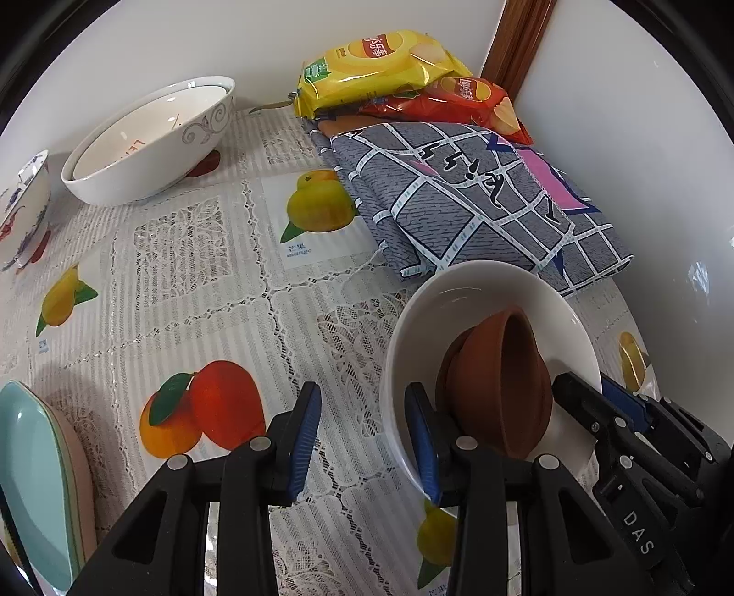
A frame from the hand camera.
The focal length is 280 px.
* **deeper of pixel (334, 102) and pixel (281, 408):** pixel (334, 102)
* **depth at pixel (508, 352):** 0.12 m
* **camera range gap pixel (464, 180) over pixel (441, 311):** 0.07 m
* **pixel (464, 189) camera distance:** 0.19 m
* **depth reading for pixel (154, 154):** 0.14 m
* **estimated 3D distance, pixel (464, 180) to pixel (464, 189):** 0.01 m
